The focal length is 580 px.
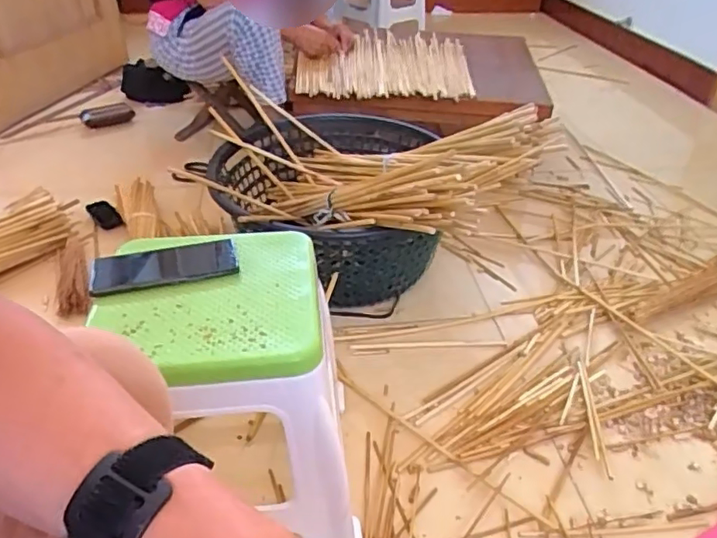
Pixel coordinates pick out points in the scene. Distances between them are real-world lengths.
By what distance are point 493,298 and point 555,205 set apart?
18.75 inches

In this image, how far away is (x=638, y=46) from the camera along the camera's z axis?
2.52 m

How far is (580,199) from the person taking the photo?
1531 mm

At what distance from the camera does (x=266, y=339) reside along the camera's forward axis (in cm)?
58.7

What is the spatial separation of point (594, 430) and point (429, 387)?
0.887 feet

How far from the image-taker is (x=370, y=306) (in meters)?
1.16

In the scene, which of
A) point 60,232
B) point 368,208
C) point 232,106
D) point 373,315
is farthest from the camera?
point 232,106

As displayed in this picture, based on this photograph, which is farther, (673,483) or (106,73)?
(106,73)

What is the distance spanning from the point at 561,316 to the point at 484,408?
299 millimetres

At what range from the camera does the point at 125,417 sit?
27.6 centimetres

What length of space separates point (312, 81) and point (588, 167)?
0.86 meters

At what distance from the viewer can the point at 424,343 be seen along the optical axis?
109.0 centimetres

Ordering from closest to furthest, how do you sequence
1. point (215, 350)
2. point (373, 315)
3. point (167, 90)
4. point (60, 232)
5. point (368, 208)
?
point (215, 350) → point (368, 208) → point (373, 315) → point (60, 232) → point (167, 90)

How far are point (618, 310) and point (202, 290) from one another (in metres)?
0.82

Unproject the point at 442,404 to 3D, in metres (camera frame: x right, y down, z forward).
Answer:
(0.139, 0.223, 0.947)

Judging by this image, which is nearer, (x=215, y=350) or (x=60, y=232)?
(x=215, y=350)

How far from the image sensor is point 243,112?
6.731ft

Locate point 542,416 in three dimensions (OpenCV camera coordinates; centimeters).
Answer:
(30.1, 24.0, 92.8)

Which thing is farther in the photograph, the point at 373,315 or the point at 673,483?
the point at 373,315

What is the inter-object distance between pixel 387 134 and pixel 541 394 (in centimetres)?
73.7

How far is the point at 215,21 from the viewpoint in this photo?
156.5cm

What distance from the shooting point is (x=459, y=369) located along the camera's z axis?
1025 millimetres

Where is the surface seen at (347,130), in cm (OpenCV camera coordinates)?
(-2.7, -34.7, 144.6)
